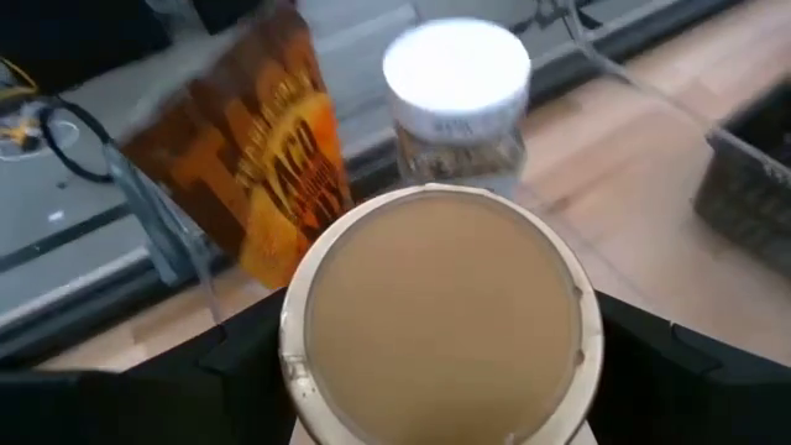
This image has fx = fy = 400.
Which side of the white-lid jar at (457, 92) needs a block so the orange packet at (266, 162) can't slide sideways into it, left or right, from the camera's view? left
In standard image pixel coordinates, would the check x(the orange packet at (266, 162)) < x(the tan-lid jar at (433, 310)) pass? yes
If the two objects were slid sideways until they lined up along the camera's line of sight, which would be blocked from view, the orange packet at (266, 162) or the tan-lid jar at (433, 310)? the orange packet
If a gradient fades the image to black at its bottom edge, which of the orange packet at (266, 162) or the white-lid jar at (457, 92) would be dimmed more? the orange packet
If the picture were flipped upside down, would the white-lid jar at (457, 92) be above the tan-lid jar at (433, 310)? no
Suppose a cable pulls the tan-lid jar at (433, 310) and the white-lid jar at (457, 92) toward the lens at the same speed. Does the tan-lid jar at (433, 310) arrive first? yes
